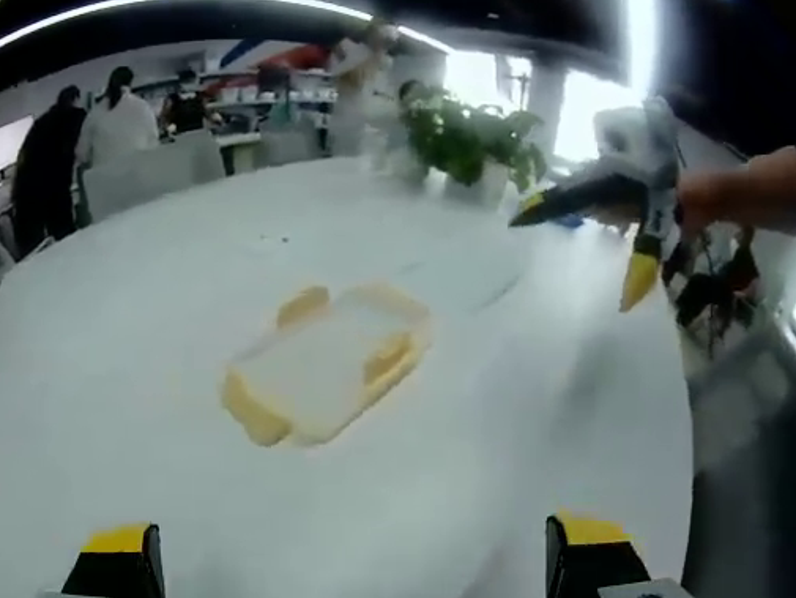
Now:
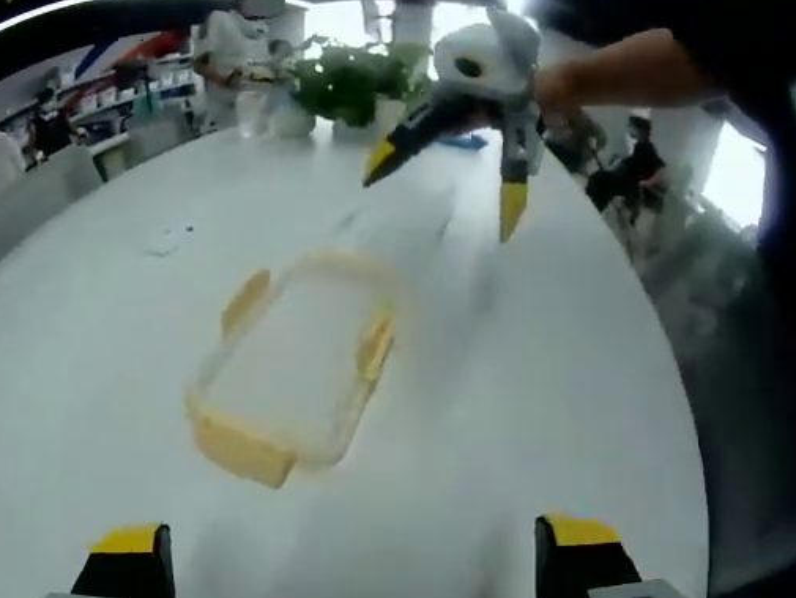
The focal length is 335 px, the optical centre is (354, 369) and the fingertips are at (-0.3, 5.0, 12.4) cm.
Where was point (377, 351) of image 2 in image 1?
[389, 370]
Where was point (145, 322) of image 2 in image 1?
[221, 301]
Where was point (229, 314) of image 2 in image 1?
[285, 312]
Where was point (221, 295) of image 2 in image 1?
[283, 296]
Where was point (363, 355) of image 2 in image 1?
[373, 371]
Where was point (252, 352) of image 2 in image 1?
[291, 347]
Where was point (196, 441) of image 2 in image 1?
[221, 395]
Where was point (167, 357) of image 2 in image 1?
[227, 331]
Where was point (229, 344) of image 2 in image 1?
[278, 336]
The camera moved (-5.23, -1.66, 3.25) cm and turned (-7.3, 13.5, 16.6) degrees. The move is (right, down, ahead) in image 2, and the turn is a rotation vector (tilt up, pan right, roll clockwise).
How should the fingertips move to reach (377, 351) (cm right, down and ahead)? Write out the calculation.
Match in image 1: (389, 370)
Lens distortion: small
Without the rotation = (389, 370) rotated by (7.3, -13.5, -16.6) degrees = (303, 329)
Shift in x = 303 − 377 = -74 px
Pixels from centre = 303 − 354 = -51 px
Depth = (focal length × move right − pixels from centre × move ahead) / shift = (335 × (-5.23) − (-51) × 3.25) / (-74) = (-1752.05 − (-165.75)) / (-74) = -1586.3 / (-74) = 21.4 cm
Right of the camera = (x − centre x) × depth / focal length = (377 − 354) × 21.4 / 335 = 1.5 cm
Down from the camera = (y − centre y) × depth / focal length = (351 − 369) × 21.4 / 335 = -1.1 cm
From the fingertips = (right, down, depth) − fingertips = (1.5, -1.1, 21.4) − (-0.3, 5.0, 12.4) = (1.8, -6.1, 9.0) cm
Between the fingers? no
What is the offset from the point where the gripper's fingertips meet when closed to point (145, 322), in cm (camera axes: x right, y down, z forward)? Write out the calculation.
Match in image 1: (221, 301)
Lens distortion: too large to triangulate
Depth by eye ≈ 24.8 cm
Right of the camera ≈ -18.1 cm
Down from the camera ≈ -4.0 cm
From the fingertips = (right, down, depth) − fingertips = (-18.1, -4.0, 24.8) − (-0.3, 5.0, 12.4) = (-17.8, -9.0, 12.4) cm
Between the fingers? no
